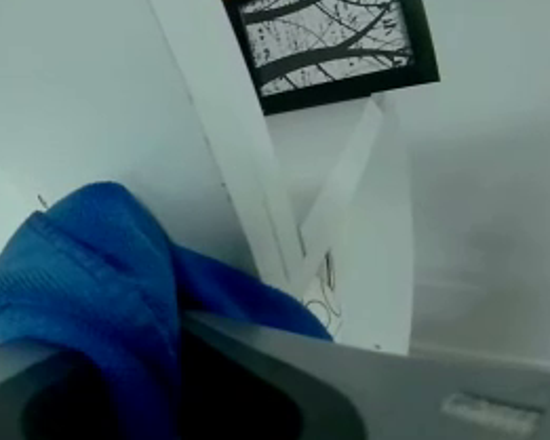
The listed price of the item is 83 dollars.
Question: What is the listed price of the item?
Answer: 83 dollars

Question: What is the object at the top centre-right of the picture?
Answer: It is a dark-framed picture showing tree branches.

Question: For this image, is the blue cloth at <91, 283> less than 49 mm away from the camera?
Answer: Nope

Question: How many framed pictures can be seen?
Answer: There is one framed picture.

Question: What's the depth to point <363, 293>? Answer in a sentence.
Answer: The scene depth at point <363, 293> is 584 mm.

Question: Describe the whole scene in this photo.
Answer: A tilted view shows a bright blue piece of fabric held near the dark and grey parts of a gripper at the bottom. Behind it are pale walls and white trim, with a dark-framed picture of tree branches near the top.

